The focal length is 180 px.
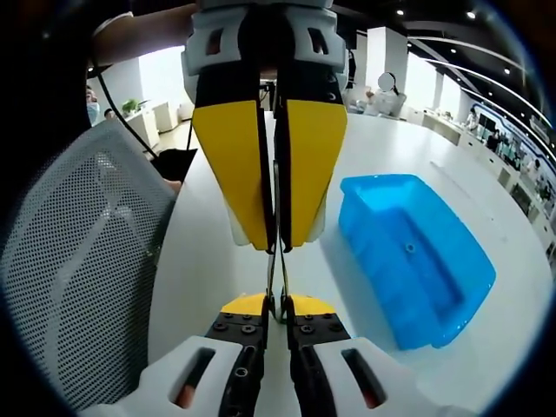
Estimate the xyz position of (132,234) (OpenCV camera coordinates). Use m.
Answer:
(-0.168, 0.025, 0.158)

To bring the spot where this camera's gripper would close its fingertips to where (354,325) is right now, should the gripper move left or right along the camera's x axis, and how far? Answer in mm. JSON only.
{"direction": "right", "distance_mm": 54}

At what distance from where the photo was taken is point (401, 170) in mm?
300

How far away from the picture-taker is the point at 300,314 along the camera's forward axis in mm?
79

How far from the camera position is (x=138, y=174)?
0.184 meters

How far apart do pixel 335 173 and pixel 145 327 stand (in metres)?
0.327

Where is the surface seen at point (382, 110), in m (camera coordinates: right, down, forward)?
(1.172, -1.169, 1.638)

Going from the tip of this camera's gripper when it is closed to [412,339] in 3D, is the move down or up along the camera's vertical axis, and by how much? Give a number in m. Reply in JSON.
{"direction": "down", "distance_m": 0.027}

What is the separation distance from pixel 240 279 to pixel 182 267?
61 millimetres

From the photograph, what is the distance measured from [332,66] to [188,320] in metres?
0.185

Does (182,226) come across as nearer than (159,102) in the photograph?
Yes

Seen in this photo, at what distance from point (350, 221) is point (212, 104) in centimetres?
15.3

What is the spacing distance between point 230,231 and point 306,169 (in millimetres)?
155

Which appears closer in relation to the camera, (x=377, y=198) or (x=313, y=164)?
(x=313, y=164)

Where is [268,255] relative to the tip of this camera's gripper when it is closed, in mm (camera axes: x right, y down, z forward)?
(-16, -21, 43)

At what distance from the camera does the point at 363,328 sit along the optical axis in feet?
0.369

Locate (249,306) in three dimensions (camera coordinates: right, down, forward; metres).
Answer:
(-0.016, 0.048, 0.085)

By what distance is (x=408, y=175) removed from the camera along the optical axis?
18.5 cm

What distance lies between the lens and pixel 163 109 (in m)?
2.744

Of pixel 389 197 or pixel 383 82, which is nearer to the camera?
pixel 389 197

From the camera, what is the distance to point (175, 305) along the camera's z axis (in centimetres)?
12.5

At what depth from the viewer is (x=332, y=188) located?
9.81 inches

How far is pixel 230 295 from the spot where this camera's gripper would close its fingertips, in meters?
0.047

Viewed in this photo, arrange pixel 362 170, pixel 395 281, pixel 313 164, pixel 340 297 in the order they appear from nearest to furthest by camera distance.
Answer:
pixel 313 164, pixel 395 281, pixel 340 297, pixel 362 170

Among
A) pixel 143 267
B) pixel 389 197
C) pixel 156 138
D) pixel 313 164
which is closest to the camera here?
pixel 313 164

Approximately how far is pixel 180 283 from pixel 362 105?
8.929 ft

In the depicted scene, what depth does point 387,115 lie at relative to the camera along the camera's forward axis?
1641 millimetres
